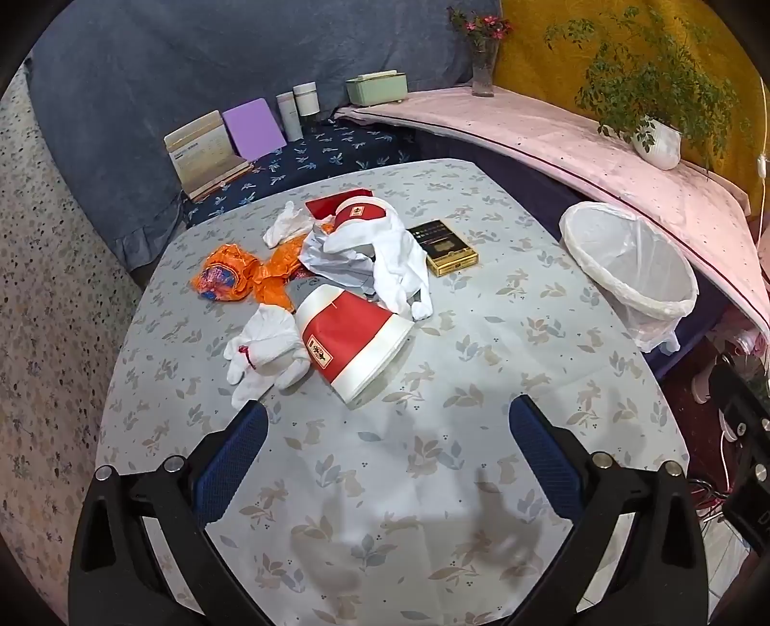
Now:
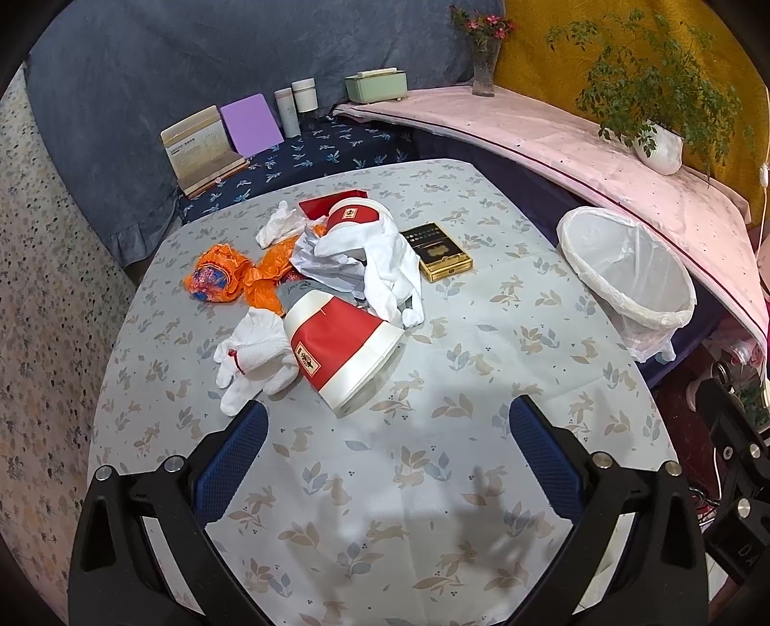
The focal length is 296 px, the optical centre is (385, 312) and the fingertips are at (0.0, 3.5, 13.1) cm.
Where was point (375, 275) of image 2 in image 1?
[384, 269]
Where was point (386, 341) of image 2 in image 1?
[396, 333]
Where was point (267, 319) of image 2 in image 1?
[277, 315]
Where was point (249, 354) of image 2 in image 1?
[260, 349]
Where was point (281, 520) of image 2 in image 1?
[293, 514]
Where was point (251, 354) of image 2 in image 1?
[262, 349]
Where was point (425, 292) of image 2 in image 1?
[432, 286]
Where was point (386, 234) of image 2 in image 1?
[394, 230]
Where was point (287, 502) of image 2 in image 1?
[299, 496]
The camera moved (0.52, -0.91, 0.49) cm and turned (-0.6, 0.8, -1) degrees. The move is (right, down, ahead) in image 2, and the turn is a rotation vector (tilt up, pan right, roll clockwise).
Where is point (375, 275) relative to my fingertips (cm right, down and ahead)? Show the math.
In image 1: (384, 269)
Lens distortion: small
Without the rotation = (384, 269) rotated by (0.6, -0.8, 1) degrees = (381, 266)
Shift in y = 266 - 275 = -9 px, too small to triangulate
Depth by eye ≈ 27.6 cm
Right of the camera = (x - centre x) × depth / focal length = (375 - 385) × 27.6 / 296 = -0.9 cm
Down from the camera = (y - centre y) × depth / focal length = (275 - 312) × 27.6 / 296 = -3.5 cm
From the fingertips = (right, down, depth) - fingertips = (-0.9, -3.5, 27.6) - (0.0, 3.5, 13.1) = (-0.9, -7.0, 14.5) cm
Between the fingers? no
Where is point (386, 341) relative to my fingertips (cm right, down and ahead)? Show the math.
In image 1: (396, 333)
Lens distortion: small
Without the rotation = (396, 333) rotated by (0.6, -0.8, 1) degrees = (392, 330)
Shift in y = 330 - 341 = -11 px
Pixels from centre = 330 - 312 = 18 px
Depth = (focal length × move down - pixels from centre × move ahead) / shift = (296 × (-0.91) - 18 × 0.49) / (-11) = (-269.36 - 8.82) / (-11) = -278.18 / (-11) = 25.3 cm
Right of the camera = (x - centre x) × depth / focal length = (386 - 385) × 25.3 / 296 = 0.1 cm
Down from the camera = (y - centre y) × depth / focal length = (341 - 312) × 25.3 / 296 = 2.5 cm
From the fingertips = (right, down, depth) - fingertips = (0.1, 2.5, 25.3) - (0.0, 3.5, 13.1) = (0.1, -1.0, 12.2) cm
Between the fingers? no
